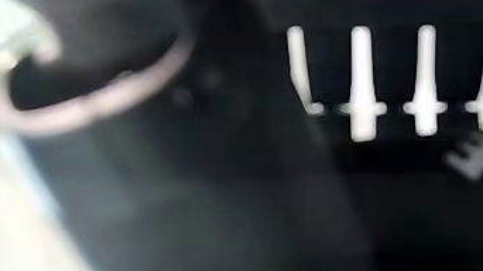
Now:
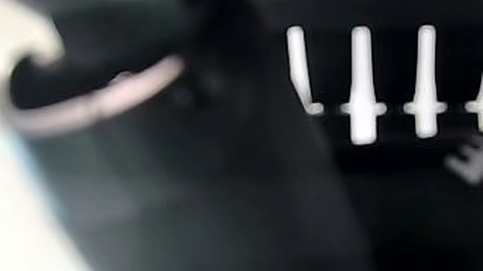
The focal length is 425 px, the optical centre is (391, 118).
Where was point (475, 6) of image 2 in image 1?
on the gripper
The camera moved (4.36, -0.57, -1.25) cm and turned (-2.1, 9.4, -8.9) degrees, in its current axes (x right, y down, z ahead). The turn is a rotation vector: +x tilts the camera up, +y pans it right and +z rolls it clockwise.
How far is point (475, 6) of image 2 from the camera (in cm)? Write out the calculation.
Match in image 1: it moves with the camera, so can't triangulate
Estimated depth ≈ 7.1 cm
